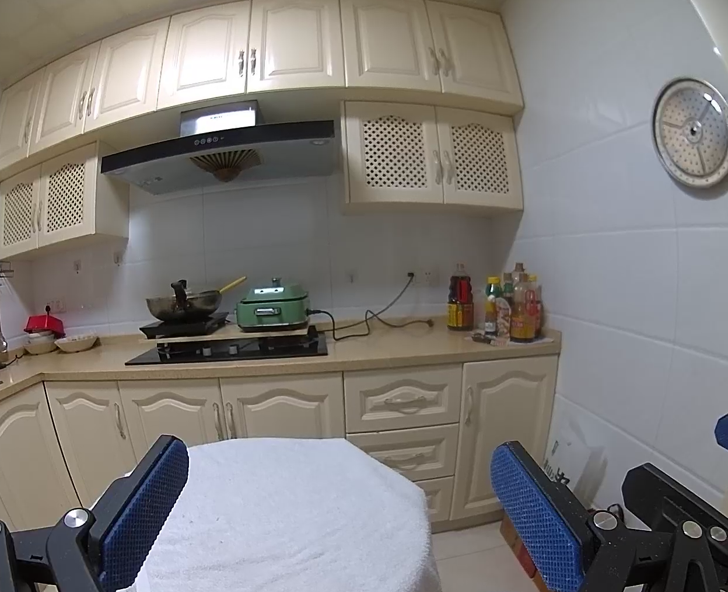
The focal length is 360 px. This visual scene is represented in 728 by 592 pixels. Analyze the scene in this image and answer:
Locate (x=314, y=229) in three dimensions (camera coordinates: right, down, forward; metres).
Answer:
(-0.220, -0.298, 1.631)

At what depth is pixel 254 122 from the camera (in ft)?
4.01

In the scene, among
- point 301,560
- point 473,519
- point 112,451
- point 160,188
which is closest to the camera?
point 301,560

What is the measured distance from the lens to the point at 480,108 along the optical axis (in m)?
1.34

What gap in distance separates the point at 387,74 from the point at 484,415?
1279mm

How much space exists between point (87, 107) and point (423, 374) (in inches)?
67.28

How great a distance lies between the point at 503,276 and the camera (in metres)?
1.37

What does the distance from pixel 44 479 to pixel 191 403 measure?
798mm

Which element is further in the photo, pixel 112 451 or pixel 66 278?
pixel 66 278

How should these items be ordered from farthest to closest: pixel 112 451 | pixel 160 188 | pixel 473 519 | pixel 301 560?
pixel 160 188
pixel 473 519
pixel 112 451
pixel 301 560

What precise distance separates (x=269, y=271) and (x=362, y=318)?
0.47m

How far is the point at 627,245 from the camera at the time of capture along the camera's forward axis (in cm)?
84.7

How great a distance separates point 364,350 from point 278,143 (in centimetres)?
76.1

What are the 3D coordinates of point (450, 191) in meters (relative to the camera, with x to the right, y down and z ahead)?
(0.336, -0.408, 1.374)

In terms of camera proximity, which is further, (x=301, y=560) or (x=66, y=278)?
(x=66, y=278)

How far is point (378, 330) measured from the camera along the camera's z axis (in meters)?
1.58

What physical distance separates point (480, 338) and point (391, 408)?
17.22 inches

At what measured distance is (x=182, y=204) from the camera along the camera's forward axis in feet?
5.07

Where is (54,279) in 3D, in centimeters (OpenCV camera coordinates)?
(-162.7, -14.5, 144.8)

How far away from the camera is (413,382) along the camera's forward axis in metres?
1.14

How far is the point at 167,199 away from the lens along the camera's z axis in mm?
1532

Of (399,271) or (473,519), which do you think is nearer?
(473,519)

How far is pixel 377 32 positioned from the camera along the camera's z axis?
118.6 cm
